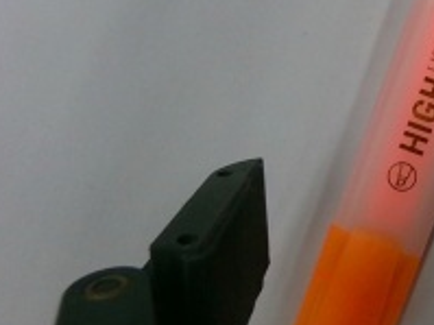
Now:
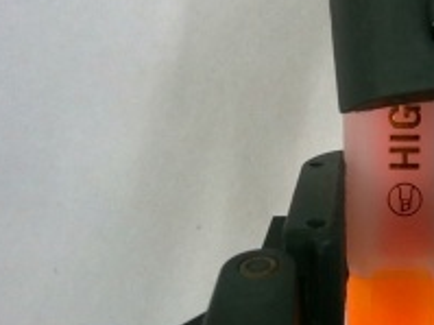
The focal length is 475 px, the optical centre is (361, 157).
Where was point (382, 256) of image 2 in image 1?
moved
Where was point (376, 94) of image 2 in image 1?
moved
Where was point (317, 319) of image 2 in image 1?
on the gripper
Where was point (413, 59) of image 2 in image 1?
moved
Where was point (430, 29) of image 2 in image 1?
moved
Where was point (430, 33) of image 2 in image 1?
moved
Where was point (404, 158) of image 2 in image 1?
moved
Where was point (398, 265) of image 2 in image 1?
moved
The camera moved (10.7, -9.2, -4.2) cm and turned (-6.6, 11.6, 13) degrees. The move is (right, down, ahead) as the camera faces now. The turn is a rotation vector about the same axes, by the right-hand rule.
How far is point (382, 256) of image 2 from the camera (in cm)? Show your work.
Match in image 1: it moved, so can't triangulate
Depth ≈ 8.5 cm
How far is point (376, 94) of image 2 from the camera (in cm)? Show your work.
Match in image 1: it moved, so can't triangulate
Depth ≈ 6.3 cm
